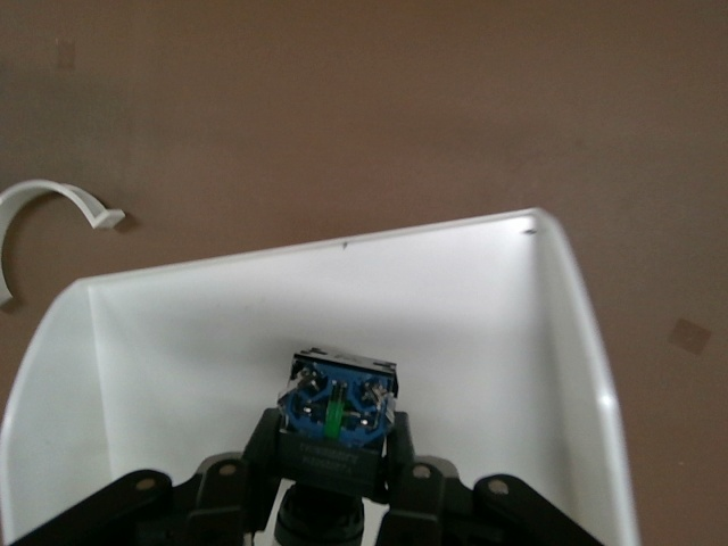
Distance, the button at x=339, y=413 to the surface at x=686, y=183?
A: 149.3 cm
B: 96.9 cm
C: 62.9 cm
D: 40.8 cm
D
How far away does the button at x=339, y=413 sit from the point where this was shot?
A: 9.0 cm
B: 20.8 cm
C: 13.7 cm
C
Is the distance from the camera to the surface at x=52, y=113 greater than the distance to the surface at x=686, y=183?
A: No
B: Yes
B
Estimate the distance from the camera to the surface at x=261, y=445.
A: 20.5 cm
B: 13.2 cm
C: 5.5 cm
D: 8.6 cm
B
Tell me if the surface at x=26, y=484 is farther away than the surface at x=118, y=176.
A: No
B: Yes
A
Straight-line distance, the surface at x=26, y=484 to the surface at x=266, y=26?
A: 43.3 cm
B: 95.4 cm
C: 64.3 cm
A
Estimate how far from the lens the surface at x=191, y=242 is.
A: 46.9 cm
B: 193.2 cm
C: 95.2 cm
A
